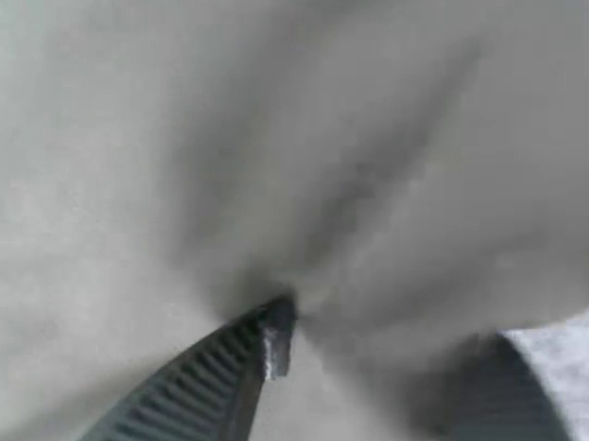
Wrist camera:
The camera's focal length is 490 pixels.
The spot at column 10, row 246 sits 4.9 in from the camera.
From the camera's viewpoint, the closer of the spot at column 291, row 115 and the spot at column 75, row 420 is the spot at column 291, row 115.
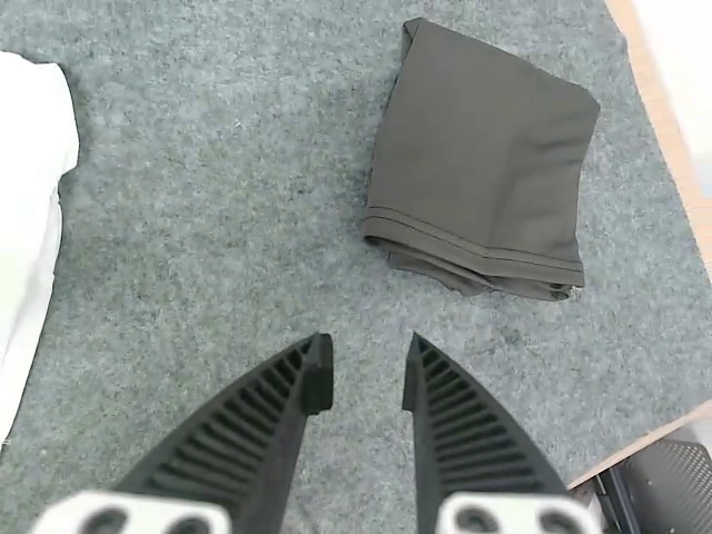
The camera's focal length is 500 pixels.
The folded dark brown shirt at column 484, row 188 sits 13.0 in from the camera.
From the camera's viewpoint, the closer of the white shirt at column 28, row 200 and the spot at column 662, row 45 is the white shirt at column 28, row 200.
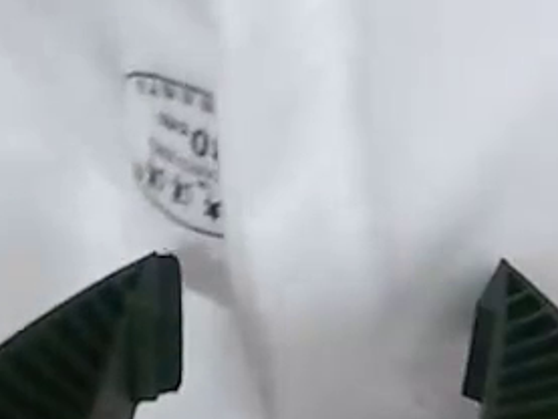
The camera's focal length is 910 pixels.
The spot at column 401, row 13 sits 5.1 in from the camera.
